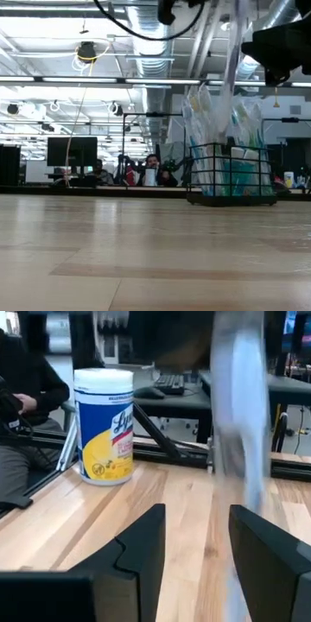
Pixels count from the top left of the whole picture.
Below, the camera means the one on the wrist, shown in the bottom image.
- Where along the depth axis is the large white-lidded yellow tub at (104,423), counting from the camera?
- 497mm
- Is the large white-lidded yellow tub at (104,423) left or right of the gripper, and by how much?
- 128mm left
